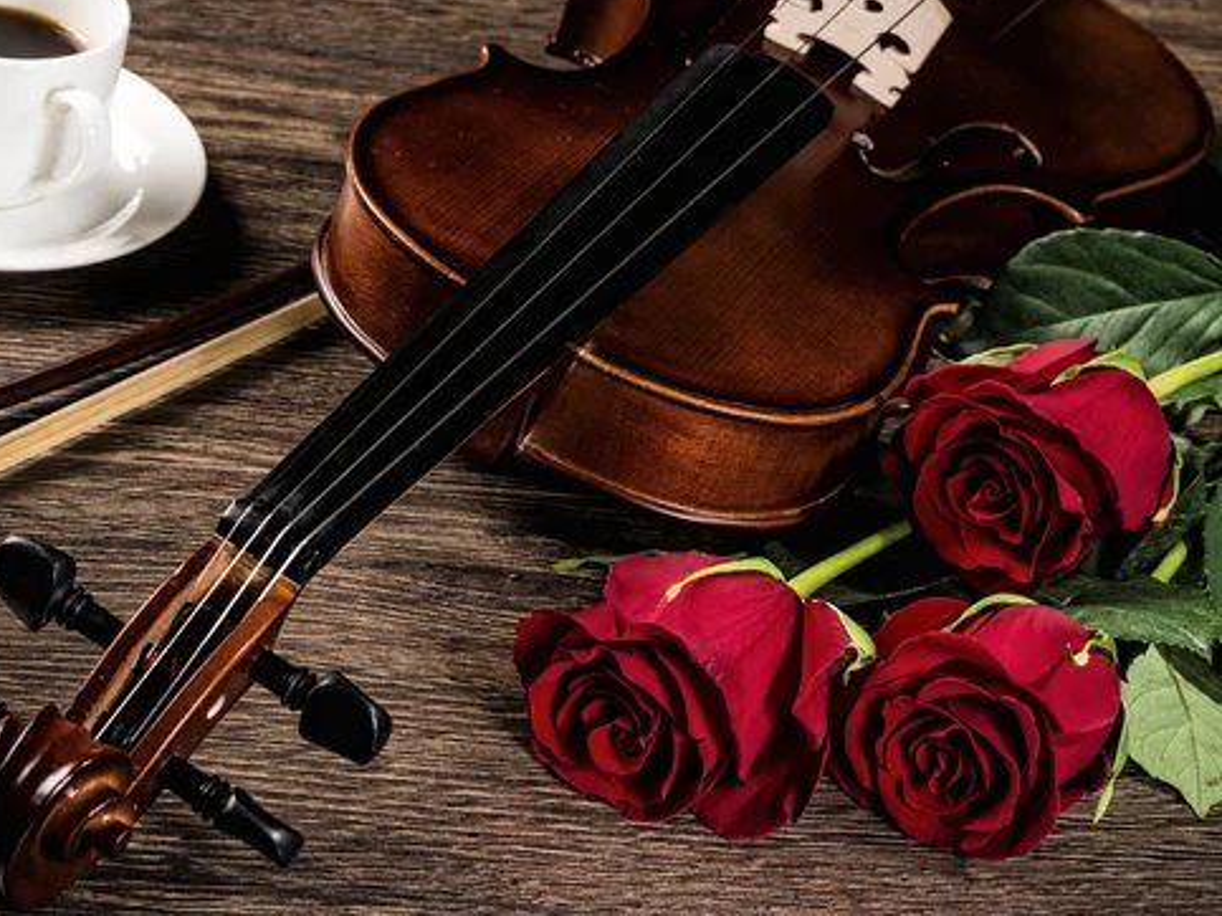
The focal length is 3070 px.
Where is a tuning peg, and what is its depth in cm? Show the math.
Pixel: (231, 810)
Edge pixels: (163, 767), (297, 854)
Size in pixels = √((297 - 163)² + (854 - 767)²) = 160 px
Real size ≈ 3.8 cm
Depth = focal length × real size / size in pixels = 3070 × 3.8 / 160 = 72.9 cm
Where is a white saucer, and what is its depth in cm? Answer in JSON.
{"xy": [1, 234], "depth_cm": 93.0}
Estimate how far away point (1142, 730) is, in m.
0.85
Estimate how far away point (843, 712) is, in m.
0.83
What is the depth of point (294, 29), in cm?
109.7
